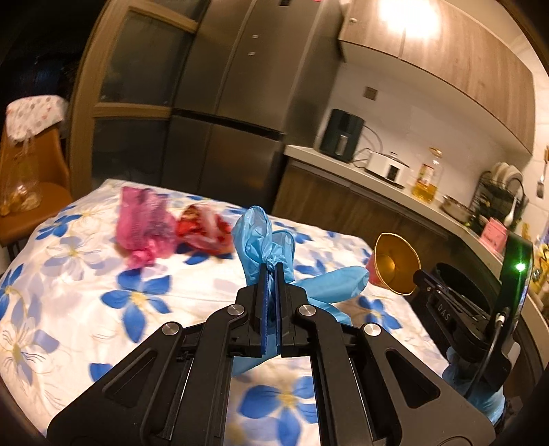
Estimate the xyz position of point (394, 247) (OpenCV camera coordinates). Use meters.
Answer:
(0.160, 0.037, 0.238)

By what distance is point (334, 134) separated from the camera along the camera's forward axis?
110.9 centimetres

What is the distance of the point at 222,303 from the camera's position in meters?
0.24

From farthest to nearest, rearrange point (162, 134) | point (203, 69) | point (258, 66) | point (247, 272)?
point (162, 134) > point (203, 69) > point (258, 66) > point (247, 272)

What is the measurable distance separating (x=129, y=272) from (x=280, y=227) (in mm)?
344

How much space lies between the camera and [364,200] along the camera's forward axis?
2.912ft

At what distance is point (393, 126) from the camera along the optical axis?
1.16m

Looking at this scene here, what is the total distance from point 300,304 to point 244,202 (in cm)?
92.1

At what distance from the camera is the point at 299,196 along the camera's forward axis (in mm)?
1006

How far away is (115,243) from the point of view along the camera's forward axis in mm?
249

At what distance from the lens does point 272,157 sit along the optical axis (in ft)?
2.86

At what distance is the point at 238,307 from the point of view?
8.1cm

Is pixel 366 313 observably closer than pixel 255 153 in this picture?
Yes

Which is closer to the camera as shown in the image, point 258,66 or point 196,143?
point 258,66

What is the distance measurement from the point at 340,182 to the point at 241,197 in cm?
46.7

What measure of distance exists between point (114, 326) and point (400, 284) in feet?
1.11

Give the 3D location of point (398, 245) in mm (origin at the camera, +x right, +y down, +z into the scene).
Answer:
(164, 35, 234)
